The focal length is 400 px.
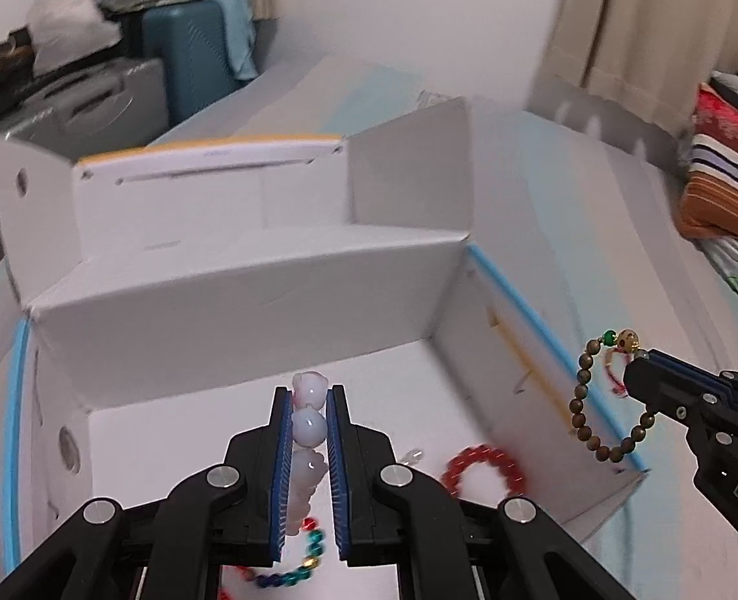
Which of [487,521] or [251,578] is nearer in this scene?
[487,521]

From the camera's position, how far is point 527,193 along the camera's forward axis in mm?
723

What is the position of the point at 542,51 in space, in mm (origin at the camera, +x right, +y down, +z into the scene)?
(550, -733, 948)

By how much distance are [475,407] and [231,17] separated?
1.05 m

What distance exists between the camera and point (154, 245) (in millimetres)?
410

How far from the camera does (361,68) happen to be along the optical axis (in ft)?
3.39

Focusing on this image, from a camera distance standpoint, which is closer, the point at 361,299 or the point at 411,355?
the point at 361,299

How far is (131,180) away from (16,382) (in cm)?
30.5

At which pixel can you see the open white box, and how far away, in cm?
(246, 336), 28.4 cm

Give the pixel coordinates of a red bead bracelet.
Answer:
(483, 467)

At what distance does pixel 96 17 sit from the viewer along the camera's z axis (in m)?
0.49

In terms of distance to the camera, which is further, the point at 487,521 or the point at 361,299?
the point at 361,299

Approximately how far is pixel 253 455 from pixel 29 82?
783 millimetres

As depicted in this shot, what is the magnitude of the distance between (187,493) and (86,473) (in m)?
0.24

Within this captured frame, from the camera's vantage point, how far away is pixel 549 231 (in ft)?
2.08

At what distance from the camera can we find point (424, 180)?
36.9 cm

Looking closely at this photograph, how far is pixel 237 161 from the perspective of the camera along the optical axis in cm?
43.4

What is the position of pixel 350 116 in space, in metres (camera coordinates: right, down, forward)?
(-0.030, -0.407, 0.826)

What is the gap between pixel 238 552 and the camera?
0.06 metres
